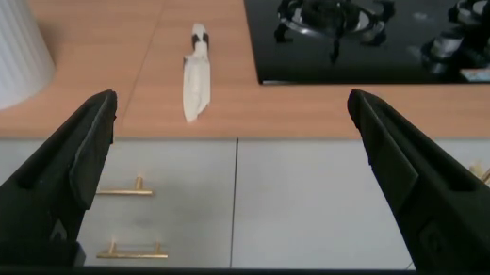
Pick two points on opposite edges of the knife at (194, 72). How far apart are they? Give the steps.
Physical size ≈ 4.0 cm
Edge pixels: (183, 72), (210, 72)
Size in the image = 210 - 183 = 27 px
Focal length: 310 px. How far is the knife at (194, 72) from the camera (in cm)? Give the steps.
Distance from the camera = focal length · physical size / size in the image = 310 · 4.0 / 27 = 45.9 cm
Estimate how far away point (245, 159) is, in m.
0.466
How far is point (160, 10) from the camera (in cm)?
60.0
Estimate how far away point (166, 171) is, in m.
0.497
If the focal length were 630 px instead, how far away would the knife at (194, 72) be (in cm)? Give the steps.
Distance from the camera = focal length · physical size / size in the image = 630 · 4.0 / 27 = 93.3 cm
